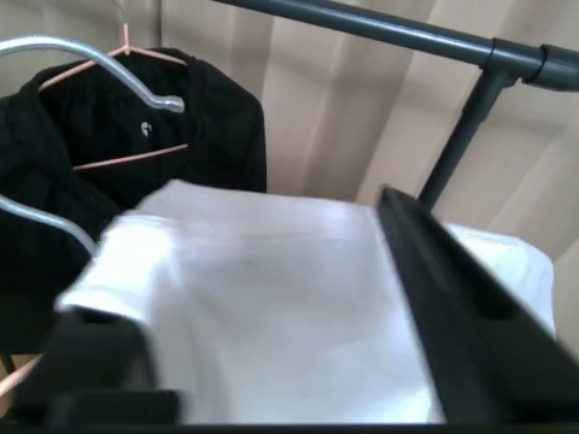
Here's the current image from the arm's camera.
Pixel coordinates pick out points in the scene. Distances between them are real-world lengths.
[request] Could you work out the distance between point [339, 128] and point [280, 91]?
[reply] About 11.5 centimeters, straight-line.
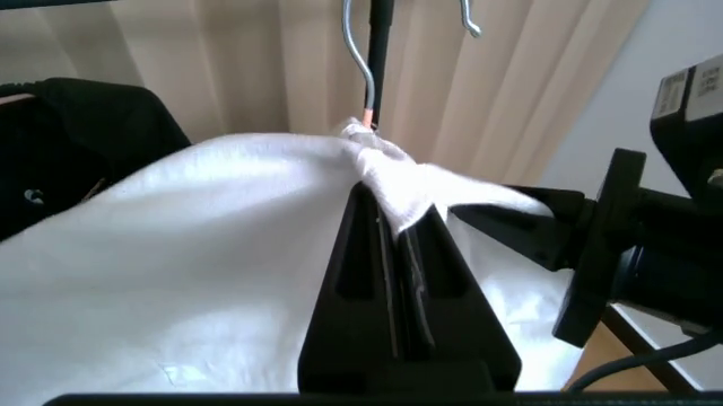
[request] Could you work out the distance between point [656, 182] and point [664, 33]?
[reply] About 39.1 centimeters, straight-line.
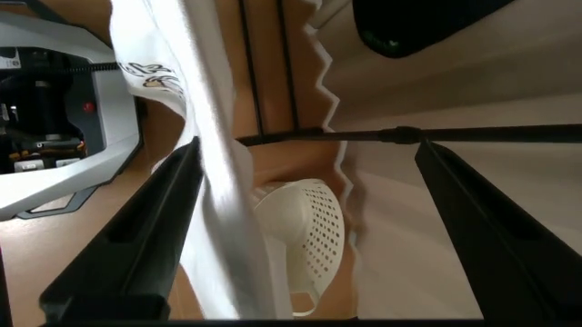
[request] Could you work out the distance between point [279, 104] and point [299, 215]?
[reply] About 48.2 centimeters, straight-line.
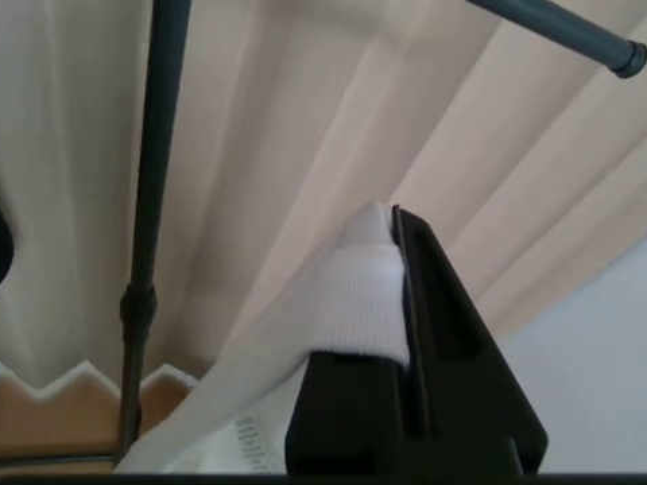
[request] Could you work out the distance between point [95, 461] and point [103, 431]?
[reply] About 6.2 centimeters, straight-line.
